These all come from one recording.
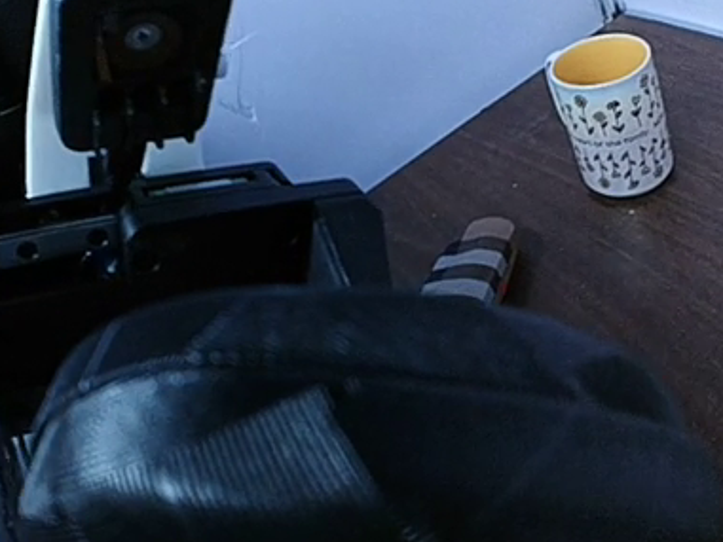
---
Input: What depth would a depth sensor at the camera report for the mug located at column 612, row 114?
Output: 47.5 centimeters.
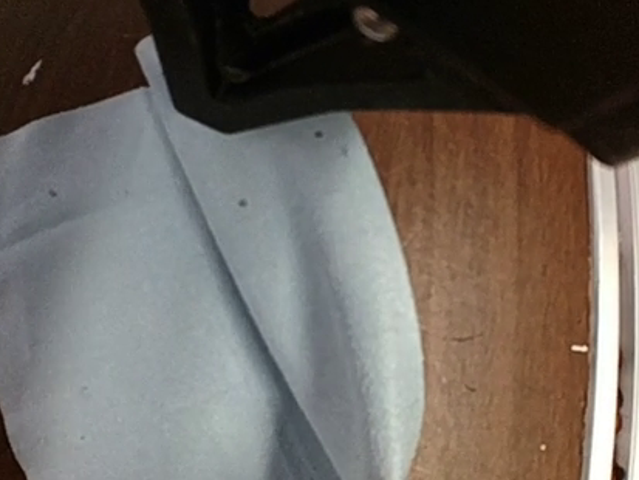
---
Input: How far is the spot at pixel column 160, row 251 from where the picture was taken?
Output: 12.8 centimeters.
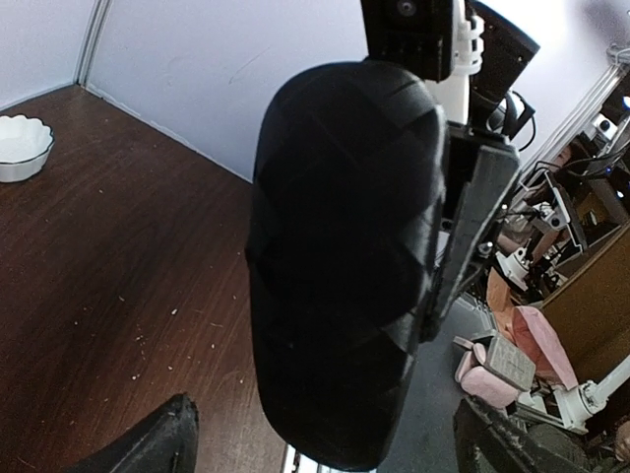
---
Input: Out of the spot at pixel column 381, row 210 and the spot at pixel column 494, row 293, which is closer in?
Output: The spot at pixel column 381, row 210.
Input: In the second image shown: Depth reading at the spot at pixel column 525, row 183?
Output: 15.6 centimeters.
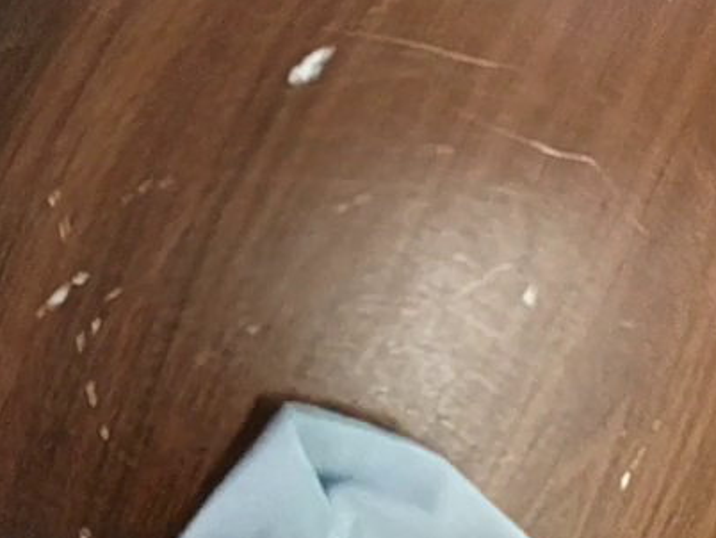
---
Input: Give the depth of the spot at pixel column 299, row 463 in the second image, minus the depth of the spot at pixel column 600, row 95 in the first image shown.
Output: -34.7 centimeters.
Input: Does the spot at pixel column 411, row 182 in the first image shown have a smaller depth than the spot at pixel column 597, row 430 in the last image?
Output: No.
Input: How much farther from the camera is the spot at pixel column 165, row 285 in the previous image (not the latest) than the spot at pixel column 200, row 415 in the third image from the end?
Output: 27.8 centimeters.
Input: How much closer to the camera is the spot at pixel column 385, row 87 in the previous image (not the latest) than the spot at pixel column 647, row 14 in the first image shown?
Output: 68.8 centimeters.
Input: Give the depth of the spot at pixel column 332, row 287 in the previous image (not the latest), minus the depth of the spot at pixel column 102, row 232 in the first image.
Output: -7.3 centimeters.
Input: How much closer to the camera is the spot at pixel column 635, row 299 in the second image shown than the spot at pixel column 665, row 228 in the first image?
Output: 34.0 centimeters.
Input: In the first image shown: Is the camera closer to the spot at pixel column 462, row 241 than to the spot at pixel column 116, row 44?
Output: No.
